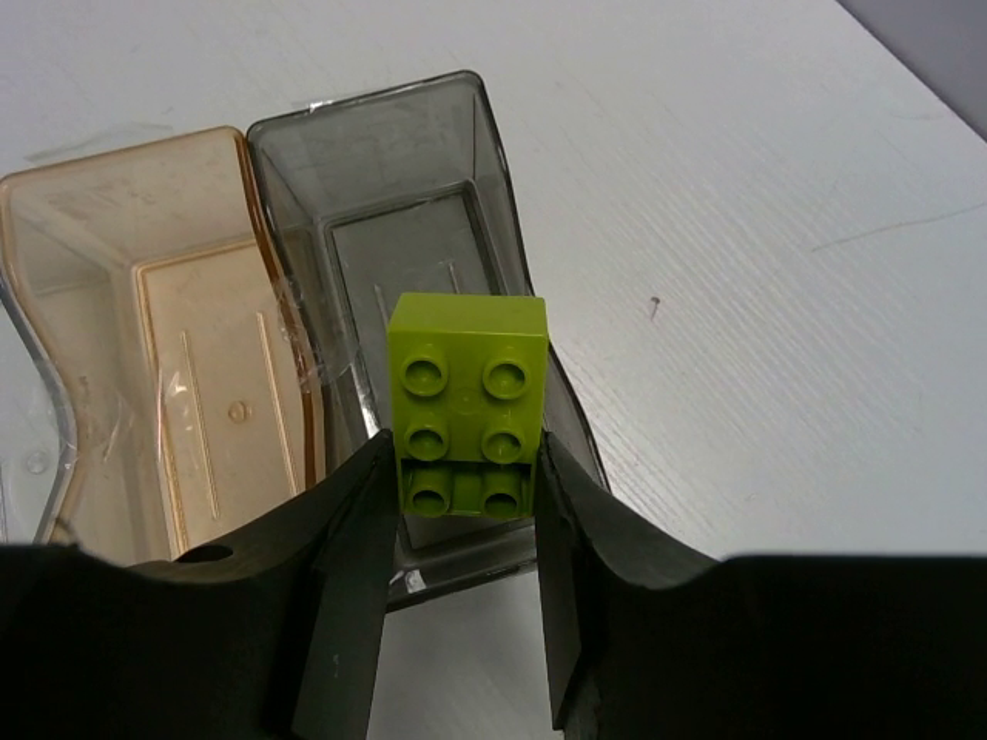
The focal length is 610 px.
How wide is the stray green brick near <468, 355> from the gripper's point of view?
3.2 centimetres.
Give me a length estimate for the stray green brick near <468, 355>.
5.2 centimetres.
